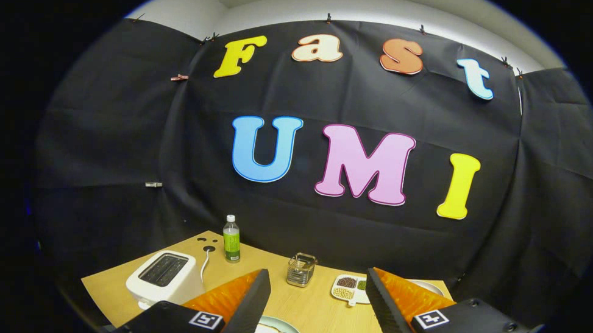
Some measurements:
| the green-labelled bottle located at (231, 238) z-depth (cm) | 66.6 |
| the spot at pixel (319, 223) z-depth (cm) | 75.4 |
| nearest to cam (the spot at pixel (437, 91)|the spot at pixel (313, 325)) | spot at pixel (313, 325) |
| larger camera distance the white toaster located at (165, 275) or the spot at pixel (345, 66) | spot at pixel (345, 66) |
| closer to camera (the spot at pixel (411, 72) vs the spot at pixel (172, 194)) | spot at pixel (411, 72) |
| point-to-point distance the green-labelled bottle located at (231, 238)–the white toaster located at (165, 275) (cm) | 36.3 |
